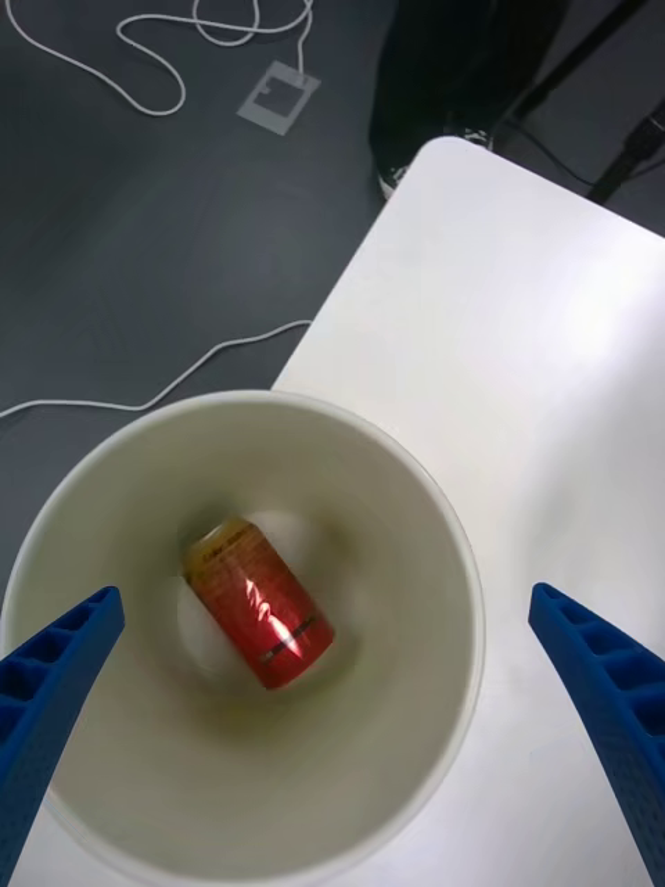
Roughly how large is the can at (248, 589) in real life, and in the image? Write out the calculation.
Real size ≈ 12.0 cm
Endpoints: (208, 533), (307, 670)
Size in pixels = √((307 − 208)² + (670 − 533)²) = 169 px
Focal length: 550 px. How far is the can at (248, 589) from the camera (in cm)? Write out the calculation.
Depth = focal length × real size ÷ size in pixels = 550 × 12.0 ÷ 169 = 39.1 cm
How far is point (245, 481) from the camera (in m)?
0.374
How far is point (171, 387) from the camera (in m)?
1.296
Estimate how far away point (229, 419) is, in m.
0.275
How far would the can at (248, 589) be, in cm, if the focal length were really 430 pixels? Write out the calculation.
Depth = focal length × real size ÷ size in pixels = 430 × 12.0 ÷ 169 = 30.5 cm
